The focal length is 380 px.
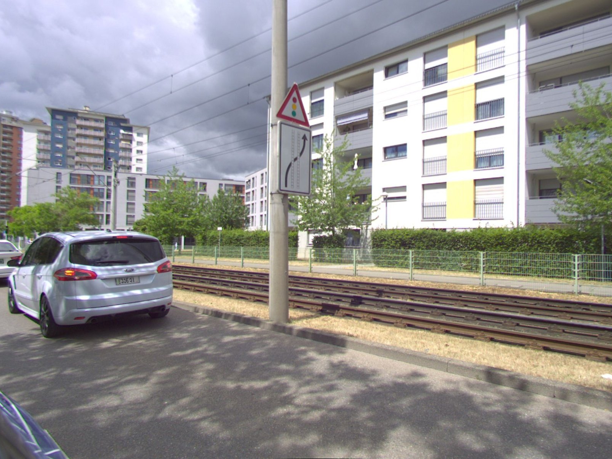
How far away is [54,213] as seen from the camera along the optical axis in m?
55.9

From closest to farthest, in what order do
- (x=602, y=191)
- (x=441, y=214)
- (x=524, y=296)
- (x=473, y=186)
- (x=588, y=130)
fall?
(x=524, y=296)
(x=602, y=191)
(x=588, y=130)
(x=473, y=186)
(x=441, y=214)

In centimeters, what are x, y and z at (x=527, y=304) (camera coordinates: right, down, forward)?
(582, 191, 974)

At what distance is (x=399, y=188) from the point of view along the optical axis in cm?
2492

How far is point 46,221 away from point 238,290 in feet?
175

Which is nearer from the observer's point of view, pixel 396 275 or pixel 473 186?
pixel 396 275

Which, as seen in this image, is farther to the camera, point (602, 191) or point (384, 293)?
point (602, 191)

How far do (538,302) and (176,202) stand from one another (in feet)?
98.2

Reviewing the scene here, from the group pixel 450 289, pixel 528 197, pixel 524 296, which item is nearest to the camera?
pixel 524 296

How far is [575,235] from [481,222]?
22.0 ft

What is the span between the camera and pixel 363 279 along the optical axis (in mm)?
14664

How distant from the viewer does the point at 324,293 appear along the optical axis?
12.1 m

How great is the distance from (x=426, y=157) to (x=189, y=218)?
2025 centimetres

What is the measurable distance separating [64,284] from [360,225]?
18.2 m

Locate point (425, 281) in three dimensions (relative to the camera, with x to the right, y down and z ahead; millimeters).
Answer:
(4180, 1758, 13150)

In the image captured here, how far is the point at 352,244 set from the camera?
90.5 feet

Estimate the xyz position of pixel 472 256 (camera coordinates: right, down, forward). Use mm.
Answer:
(7604, 1201, 17019)

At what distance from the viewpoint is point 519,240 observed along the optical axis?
15680 millimetres

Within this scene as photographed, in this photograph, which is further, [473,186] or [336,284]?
[473,186]

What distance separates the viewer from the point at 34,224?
61.1m

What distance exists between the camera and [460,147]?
72.0 feet

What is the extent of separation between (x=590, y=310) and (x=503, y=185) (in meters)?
13.2

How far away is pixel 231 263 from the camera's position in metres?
25.7
